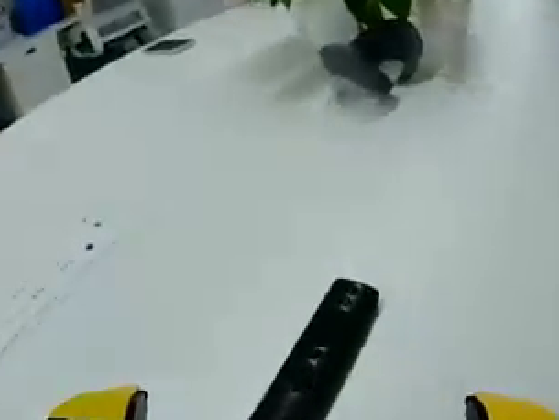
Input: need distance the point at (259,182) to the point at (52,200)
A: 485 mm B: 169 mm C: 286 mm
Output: C
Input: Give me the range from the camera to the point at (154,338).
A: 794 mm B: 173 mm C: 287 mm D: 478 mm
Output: C
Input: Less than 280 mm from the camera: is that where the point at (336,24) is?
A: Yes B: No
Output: B
